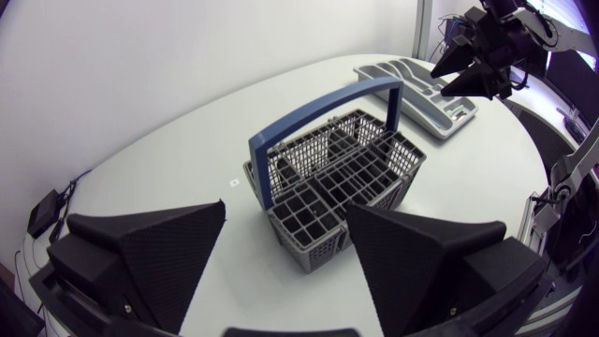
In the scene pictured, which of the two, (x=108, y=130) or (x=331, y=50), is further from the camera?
(x=331, y=50)

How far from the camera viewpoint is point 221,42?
1.930ft

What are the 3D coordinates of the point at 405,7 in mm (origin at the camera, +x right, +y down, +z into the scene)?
(679, -854, 900)

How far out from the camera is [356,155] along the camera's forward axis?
277mm

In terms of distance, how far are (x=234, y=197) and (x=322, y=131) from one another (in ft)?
0.68

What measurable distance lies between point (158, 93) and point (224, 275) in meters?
0.57

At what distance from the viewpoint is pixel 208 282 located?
0.28 meters

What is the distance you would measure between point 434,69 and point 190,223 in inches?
14.76

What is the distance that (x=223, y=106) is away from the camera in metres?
0.64

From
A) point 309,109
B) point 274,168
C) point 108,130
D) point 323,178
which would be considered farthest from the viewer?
point 108,130

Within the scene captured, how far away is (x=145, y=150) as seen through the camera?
0.54 metres

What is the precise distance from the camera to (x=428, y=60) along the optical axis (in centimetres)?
120.0

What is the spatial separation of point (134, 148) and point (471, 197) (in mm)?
918

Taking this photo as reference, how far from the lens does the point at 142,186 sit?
0.43 meters

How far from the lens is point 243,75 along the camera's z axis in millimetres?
703

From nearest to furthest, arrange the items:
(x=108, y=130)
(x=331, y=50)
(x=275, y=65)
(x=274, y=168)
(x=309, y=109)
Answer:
(x=309, y=109)
(x=274, y=168)
(x=108, y=130)
(x=275, y=65)
(x=331, y=50)

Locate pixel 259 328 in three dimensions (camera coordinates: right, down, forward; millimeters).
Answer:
(-44, 248, 221)

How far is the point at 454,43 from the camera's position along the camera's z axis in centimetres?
22.8

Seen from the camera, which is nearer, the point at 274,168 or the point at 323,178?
the point at 323,178

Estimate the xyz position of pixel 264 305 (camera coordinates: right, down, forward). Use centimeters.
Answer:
(-3.8, 22.1, 24.7)

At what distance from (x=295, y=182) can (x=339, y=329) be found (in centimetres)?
22.0

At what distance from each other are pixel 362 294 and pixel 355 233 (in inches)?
9.22

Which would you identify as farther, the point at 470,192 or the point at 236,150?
the point at 236,150
